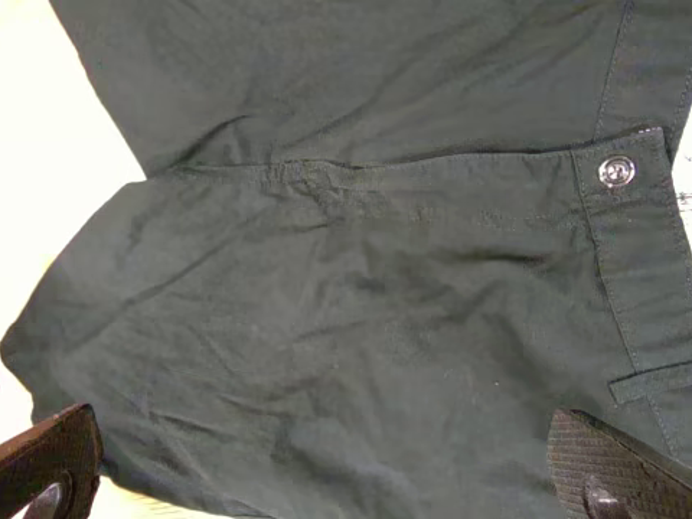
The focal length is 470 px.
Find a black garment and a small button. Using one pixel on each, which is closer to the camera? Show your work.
Black garment: pixel (325, 325), depth: about 30.7 cm
Small button: pixel (619, 167), depth: about 23.4 cm
Comparison: 23.4 < 30.7
Closer: small button
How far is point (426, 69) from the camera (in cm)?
26.2
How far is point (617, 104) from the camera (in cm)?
23.1
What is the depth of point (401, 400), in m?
0.294
